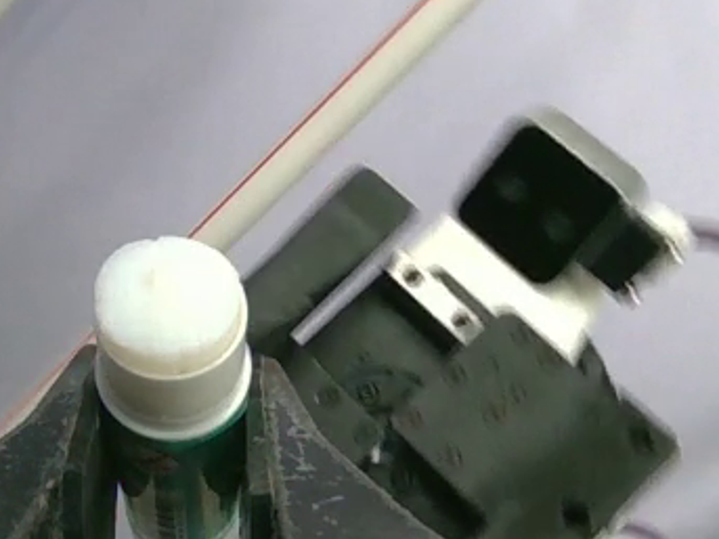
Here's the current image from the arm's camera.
### does pixel [55, 212] sit further than 47 inches away from the lens
No

### Out of pixel [403, 271] and pixel [699, 187], which one is the farther away?
Pixel [699, 187]

### Pixel [336, 28]: more than 60 inches from the lens or not?
No

